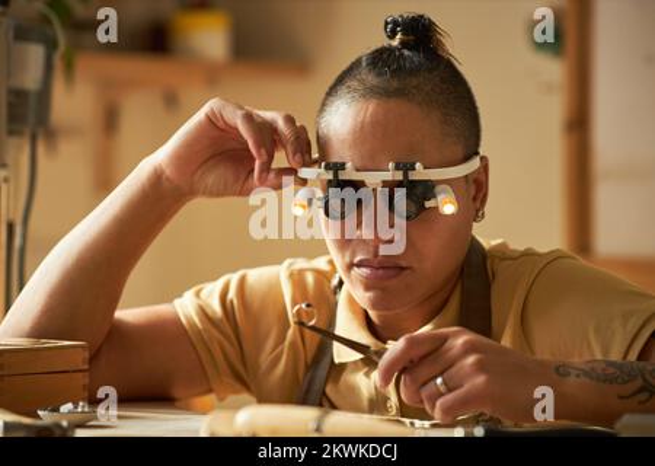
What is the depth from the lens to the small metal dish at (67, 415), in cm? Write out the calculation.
Opposite edges: (37, 415), (96, 410)
True span across the view ~ 4.7 cm
Span in pixels = sqrt((96 - 37)**2 + (415 - 410)**2) = 59 px
Focal length ~ 2220 px
Depth = focal length * true span / span in pixels = 2220 * 4.7 / 59 = 176.8 cm
